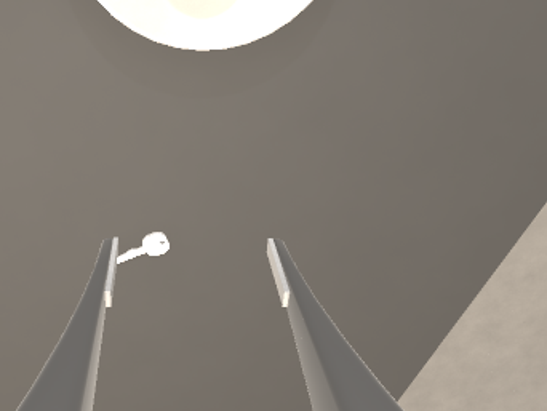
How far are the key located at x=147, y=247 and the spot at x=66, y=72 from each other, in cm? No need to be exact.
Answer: It's about 15 centimetres.
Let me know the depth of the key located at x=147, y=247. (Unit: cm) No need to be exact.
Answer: Depth: 41 centimetres.
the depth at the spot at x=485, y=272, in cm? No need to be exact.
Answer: The camera is 50 centimetres from the spot at x=485, y=272.
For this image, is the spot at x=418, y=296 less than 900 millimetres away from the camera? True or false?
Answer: true
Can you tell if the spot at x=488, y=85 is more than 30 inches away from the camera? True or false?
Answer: false
